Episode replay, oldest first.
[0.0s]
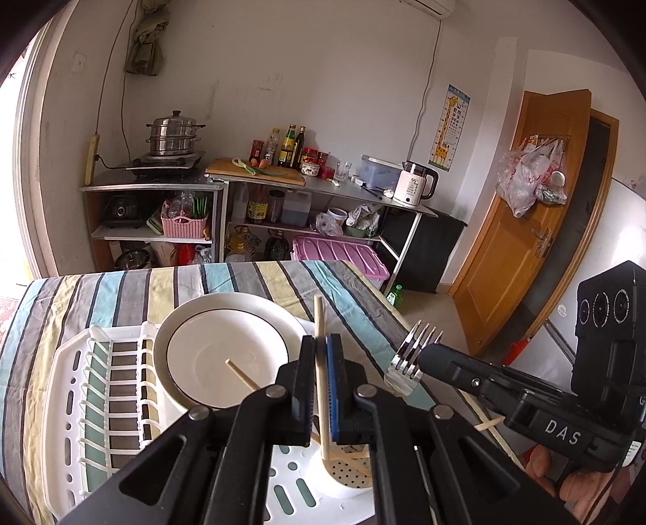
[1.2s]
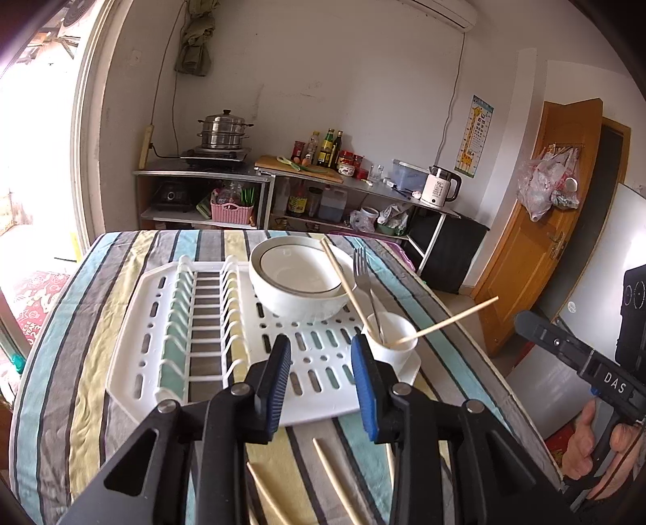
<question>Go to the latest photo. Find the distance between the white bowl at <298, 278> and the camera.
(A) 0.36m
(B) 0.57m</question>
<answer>A</answer>
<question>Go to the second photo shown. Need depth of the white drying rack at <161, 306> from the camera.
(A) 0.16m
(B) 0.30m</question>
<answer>B</answer>
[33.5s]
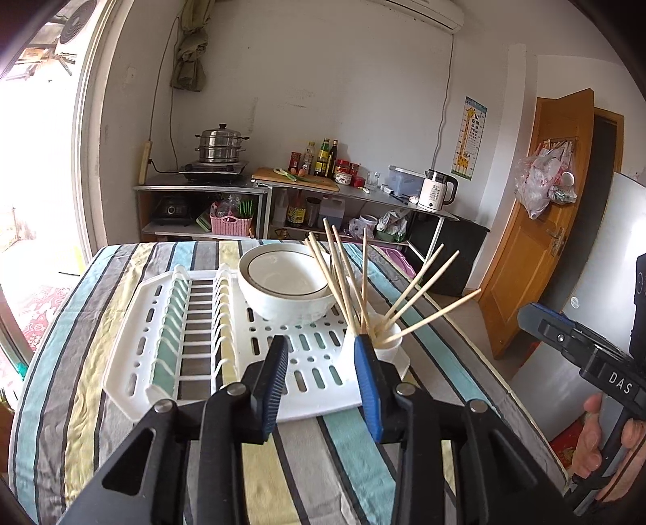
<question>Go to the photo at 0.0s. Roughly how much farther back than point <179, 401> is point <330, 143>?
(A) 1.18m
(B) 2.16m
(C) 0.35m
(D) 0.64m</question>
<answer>A</answer>
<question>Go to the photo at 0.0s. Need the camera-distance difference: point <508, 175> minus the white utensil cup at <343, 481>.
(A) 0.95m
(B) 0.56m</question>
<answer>A</answer>
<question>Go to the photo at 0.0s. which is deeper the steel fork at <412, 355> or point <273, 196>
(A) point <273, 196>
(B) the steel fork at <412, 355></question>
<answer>A</answer>
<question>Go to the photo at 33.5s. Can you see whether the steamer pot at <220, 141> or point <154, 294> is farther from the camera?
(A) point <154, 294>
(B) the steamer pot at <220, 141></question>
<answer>B</answer>
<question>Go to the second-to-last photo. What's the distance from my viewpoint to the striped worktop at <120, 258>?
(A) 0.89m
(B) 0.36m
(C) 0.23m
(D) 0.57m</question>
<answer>B</answer>
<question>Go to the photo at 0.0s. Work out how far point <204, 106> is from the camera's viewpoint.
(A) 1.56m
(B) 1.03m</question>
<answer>B</answer>
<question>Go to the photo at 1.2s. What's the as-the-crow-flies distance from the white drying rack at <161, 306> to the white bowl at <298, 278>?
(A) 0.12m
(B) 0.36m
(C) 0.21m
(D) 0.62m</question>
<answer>C</answer>
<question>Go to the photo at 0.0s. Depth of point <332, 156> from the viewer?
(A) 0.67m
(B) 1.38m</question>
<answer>B</answer>
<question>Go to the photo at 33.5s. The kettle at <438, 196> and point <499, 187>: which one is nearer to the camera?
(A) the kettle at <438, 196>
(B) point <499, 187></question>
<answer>A</answer>
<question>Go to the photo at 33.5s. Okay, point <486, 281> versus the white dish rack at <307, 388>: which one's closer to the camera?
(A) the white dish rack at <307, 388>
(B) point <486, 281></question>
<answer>A</answer>
